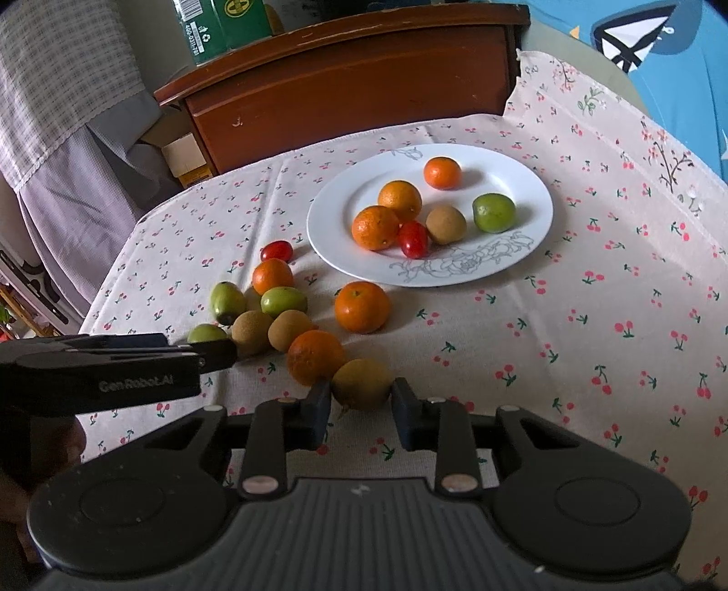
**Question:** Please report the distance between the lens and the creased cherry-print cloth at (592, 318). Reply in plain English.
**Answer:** Looks like 6.7 in.

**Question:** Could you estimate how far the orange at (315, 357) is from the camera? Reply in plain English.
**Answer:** Roughly 6.9 in.

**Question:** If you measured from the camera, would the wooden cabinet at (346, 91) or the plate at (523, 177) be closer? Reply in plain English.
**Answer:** The plate is closer.

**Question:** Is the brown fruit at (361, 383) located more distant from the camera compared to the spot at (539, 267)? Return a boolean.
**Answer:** False

